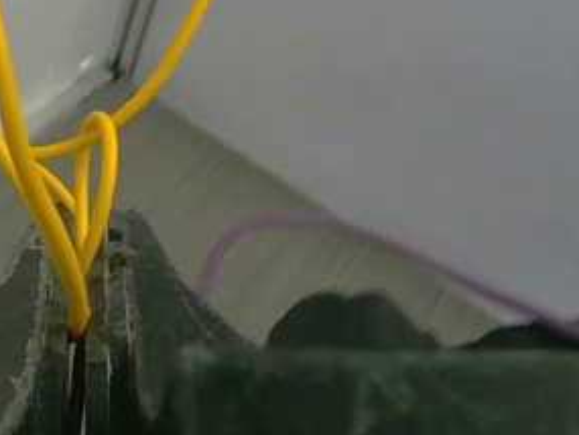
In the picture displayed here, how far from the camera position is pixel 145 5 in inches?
37.50

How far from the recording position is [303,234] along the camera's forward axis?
910mm

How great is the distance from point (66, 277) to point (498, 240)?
87.0 cm

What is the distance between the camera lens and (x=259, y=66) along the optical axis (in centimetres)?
94.5

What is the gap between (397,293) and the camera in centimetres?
90.1

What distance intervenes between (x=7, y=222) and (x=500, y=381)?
0.776 meters

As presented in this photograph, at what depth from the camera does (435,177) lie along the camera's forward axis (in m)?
0.932

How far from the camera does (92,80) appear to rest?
0.961 metres

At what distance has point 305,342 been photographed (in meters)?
0.466

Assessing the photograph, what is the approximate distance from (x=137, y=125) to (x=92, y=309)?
0.850 m

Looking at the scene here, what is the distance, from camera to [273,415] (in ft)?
0.112

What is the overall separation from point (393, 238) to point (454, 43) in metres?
0.224

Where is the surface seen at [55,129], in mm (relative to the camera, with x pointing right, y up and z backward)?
(-243, 90, -887)

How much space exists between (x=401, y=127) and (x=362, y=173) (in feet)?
0.241

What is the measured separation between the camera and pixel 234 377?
0.115ft

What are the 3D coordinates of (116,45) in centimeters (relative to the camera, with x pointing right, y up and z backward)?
(-19.9, 19.7, -98.8)

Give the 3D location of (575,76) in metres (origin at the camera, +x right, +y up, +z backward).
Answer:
(0.245, 0.126, -0.824)
